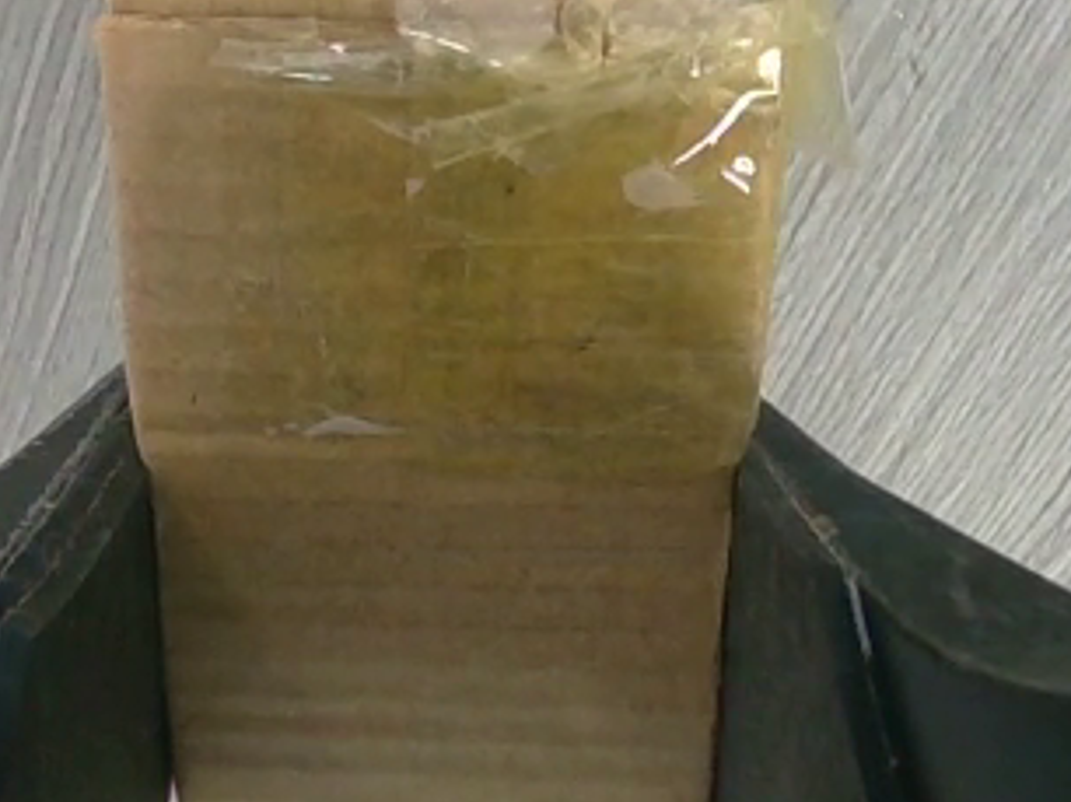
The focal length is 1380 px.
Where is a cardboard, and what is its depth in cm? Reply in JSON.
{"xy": [446, 120], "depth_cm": 10.1}
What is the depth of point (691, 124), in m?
0.100
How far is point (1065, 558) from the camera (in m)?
0.305
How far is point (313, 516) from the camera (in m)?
0.111
